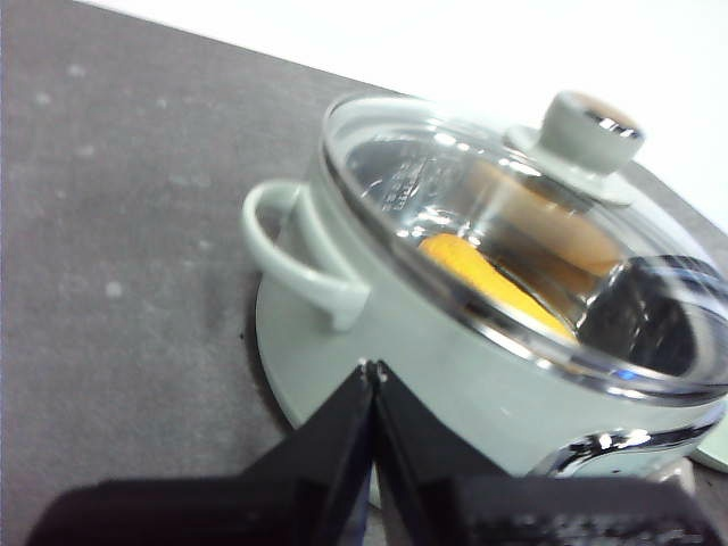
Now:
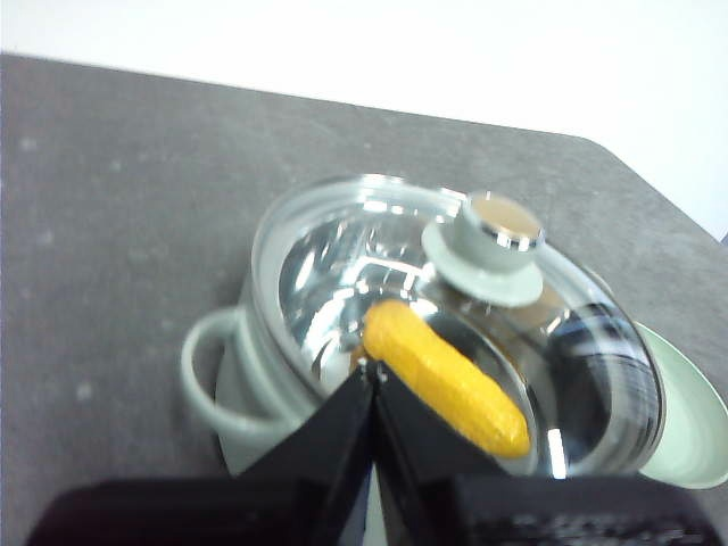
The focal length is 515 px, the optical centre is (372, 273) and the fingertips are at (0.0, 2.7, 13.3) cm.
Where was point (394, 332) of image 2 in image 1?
[450, 259]
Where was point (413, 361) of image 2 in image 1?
[468, 282]
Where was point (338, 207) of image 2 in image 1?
[409, 130]
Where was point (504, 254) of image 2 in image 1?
[605, 139]
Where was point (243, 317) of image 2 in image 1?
[307, 191]
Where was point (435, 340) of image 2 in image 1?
[490, 271]
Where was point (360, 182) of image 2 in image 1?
[430, 107]
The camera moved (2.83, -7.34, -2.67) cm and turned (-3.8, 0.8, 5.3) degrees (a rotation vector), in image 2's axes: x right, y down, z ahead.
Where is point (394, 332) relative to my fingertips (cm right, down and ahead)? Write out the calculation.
Match in image 1: (450, 259)
Lens distortion: small
With the camera's turn undone = (450, 259) rotated by (3.8, -0.8, -5.3) degrees = (440, 218)
Parallax in y = 218 − 332 = -114 px
Pixels from centre = 218 − 273 = -55 px
Depth = (focal length × move down − pixels from centre × move ahead) / parallax = (515 × (-7.34) − (-55) × (-2.67)) / (-114) = (-3780.1 − 146.85) / (-114) = -3926.95 / (-114) = 34.4 cm
Right of the camera = (x − centre x) × depth / focal length = (394 − 372) × 34.4 / 515 = 1.5 cm
Down from the camera = (y − centre y) × depth / focal length = (332 − 273) × 34.4 / 515 = 3.9 cm
From the fingertips = (right, down, depth) − fingertips = (1.5, 3.9, 34.4) − (0.0, 2.7, 13.3) = (1.5, 1.2, 21.1) cm
Between the fingers? no
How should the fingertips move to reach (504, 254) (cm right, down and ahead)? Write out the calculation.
Match in image 1: (605, 139)
Lens distortion: small
With the camera's turn undone = (605, 139) rotated by (3.8, -0.8, -5.3) degrees = (586, 82)
Parallax in y = 82 − 254 = -172 px
Pixels from centre = 82 − 273 = -191 px
Depth = (focal length × move down − pixels from centre × move ahead) / parallax = (515 × (-7.34) − (-191) × (-2.67)) / (-172) = (-3780.1 − 509.97) / (-172) = -4290.07 / (-172) = 24.9 cm
Right of the camera = (x − centre x) × depth / focal length = (504 − 372) × 24.9 / 515 = 6.4 cm
Down from the camera = (y − centre y) × depth / focal length = (254 − 273) × 24.9 / 515 = -0.9 cm
From the fingertips = (right, down, depth) − fingertips = (6.4, -0.9, 24.9) − (0.0, 2.7, 13.3) = (6.4, -3.6, 11.6) cm
Between the fingers? no
